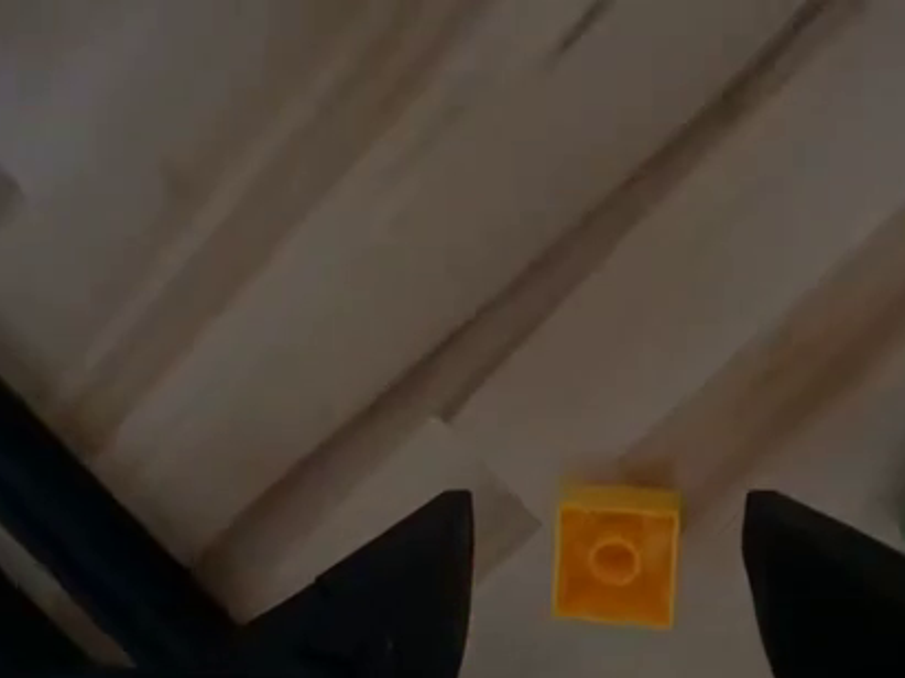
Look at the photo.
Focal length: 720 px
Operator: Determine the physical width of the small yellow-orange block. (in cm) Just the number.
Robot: 3.0
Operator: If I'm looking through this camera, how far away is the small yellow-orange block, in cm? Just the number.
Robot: 18.6
